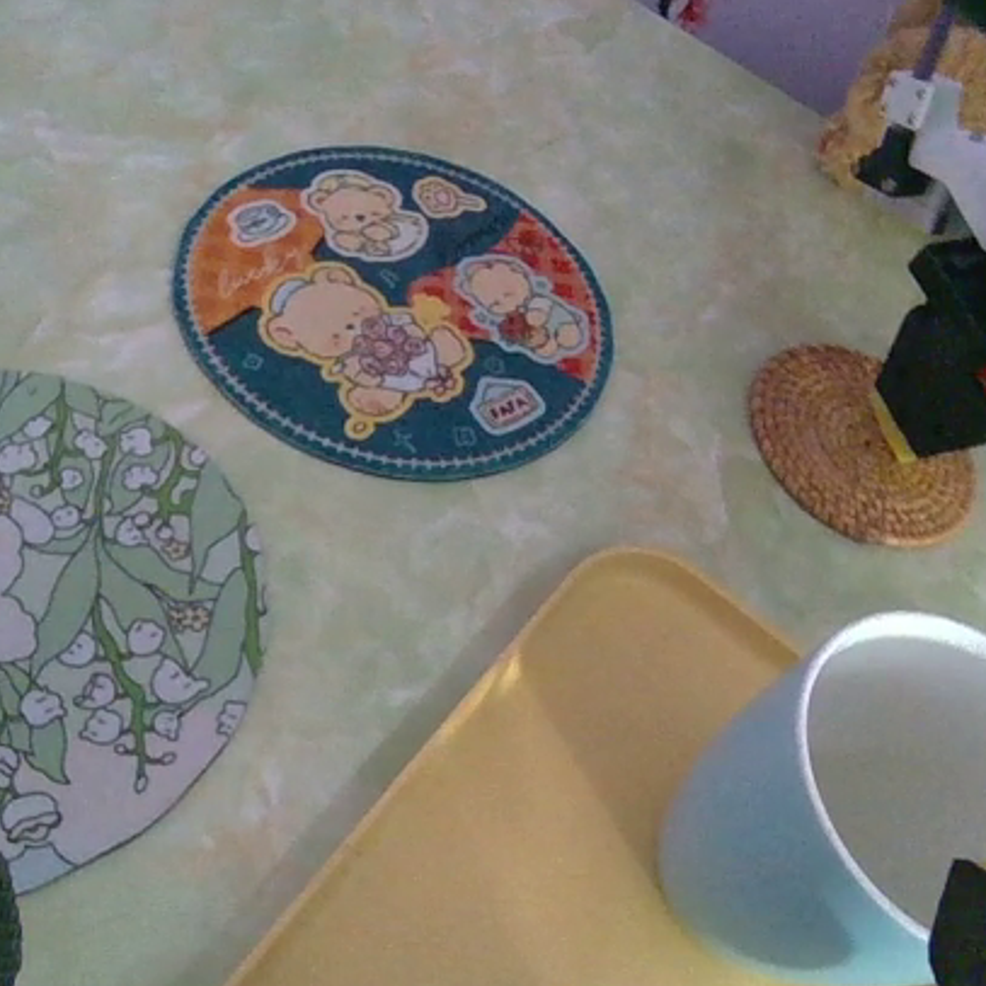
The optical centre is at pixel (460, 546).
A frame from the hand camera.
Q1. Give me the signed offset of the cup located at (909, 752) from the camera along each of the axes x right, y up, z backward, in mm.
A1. [125, -57, -263]

